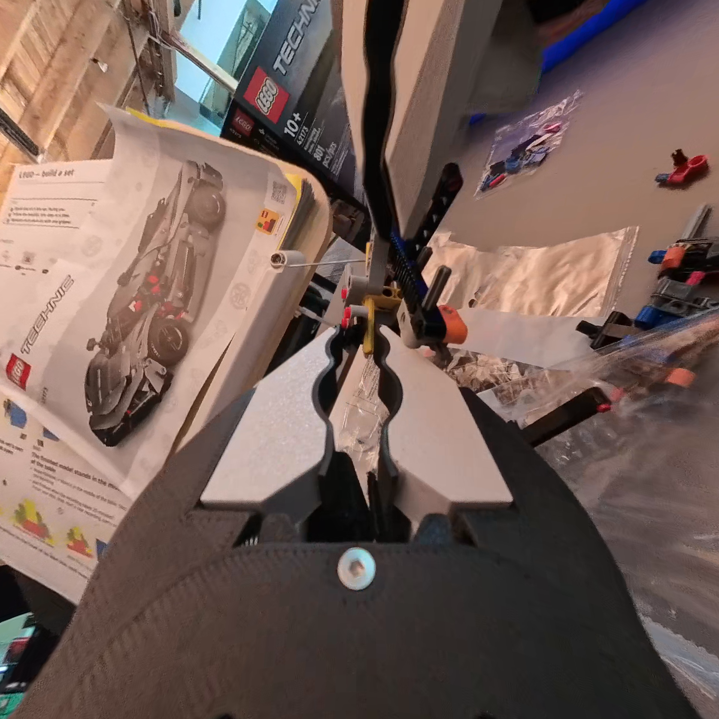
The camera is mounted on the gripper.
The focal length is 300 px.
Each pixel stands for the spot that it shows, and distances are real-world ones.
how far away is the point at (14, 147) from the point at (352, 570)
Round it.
6.00 m
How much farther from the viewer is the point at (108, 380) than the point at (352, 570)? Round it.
0.19 m
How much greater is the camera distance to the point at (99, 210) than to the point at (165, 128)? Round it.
0.04 m
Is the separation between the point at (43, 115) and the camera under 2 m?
no
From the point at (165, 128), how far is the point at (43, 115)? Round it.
5.93 m
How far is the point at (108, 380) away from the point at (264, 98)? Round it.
0.34 m
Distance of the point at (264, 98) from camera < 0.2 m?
no
